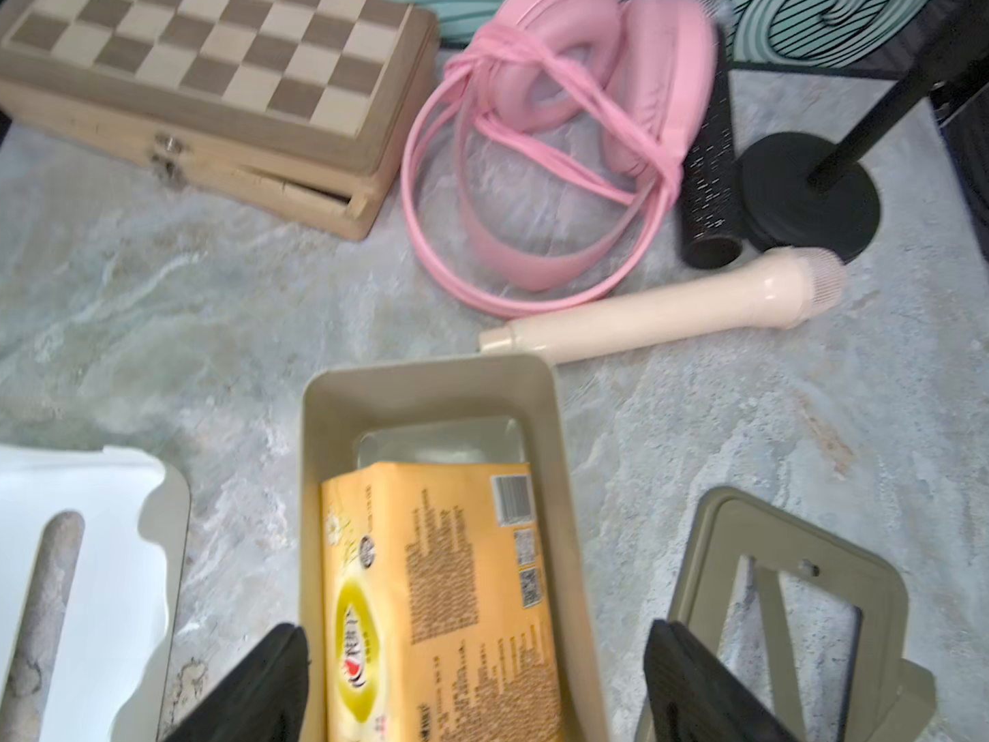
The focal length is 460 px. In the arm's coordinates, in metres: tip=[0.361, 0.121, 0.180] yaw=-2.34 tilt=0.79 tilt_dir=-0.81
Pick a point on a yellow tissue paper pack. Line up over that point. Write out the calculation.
Yellow tissue paper pack: at (442, 605)
Spot straight below the gripper: (461, 600)
Offset right in the picture ≈ -0.008 m
Offset up in the picture ≈ -0.002 m
Picture right, in the arm's axes = (cos(yaw), sin(yaw)) = (cos(-2.34), sin(-2.34)) = (-0.696, -0.718)
Picture up, in the arm's axes = (-sin(yaw), cos(yaw)) = (0.718, -0.696)
Move = offset right × picture right + offset up × picture up = -0.008 × (-0.696, -0.718) + (-0.002) × (0.718, -0.696) = (0.004, 0.007) m
Goal = tip + move = (0.361, 0.121) + (0.004, 0.007) = (0.365, 0.128) m
Distance to move = √(0.004² + 0.007²) = 0.008 m
Lined up before moving (within 0.02 m)? 0.008 < 0.02, so yes
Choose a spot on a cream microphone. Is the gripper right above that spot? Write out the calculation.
Cream microphone: at (667, 311)
Spot straight below the gripper: (461, 600)
Offset right in the picture ≈ 0.129 m
Offset up in the picture ≈ 0.156 m
Picture right, in the arm's axes = (cos(yaw), sin(yaw)) = (cos(-2.34), sin(-2.34)) = (-0.696, -0.718)
Picture up, in the arm's axes = (-sin(yaw), cos(yaw)) = (0.718, -0.696)
Move = offset right × picture right + offset up × picture up = 0.129 × (-0.696, -0.718) + 0.156 × (0.718, -0.696) = (0.022, -0.201) m
Goal = tip + move = (0.361, 0.121) + (0.022, -0.201) = (0.383, -0.080) m
Distance to move = √(0.022² + (-0.201)²) = 0.202 m
Lined up (within 0.02 m)? 0.202 ≥ 0.02, so no
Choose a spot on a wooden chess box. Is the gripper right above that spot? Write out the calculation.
Wooden chess box: at (230, 75)
Spot straight below the gripper: (461, 600)
Offset right in the picture ≈ -0.153 m
Offset up in the picture ≈ 0.283 m
Picture right, in the arm's axes = (cos(yaw), sin(yaw)) = (cos(-2.34), sin(-2.34)) = (-0.696, -0.718)
Picture up, in the arm's axes = (-sin(yaw), cos(yaw)) = (0.718, -0.696)
Move = offset right × picture right + offset up × picture up = -0.153 × (-0.696, -0.718) + 0.283 × (0.718, -0.696) = (0.310, -0.087) m
Goal = tip + move = (0.361, 0.121) + (0.310, -0.087) = (0.671, 0.034) m
Distance to move = √(0.310² + (-0.087)²) = 0.322 m
Lined up (within 0.02 m)? 0.322 ≥ 0.02, so no
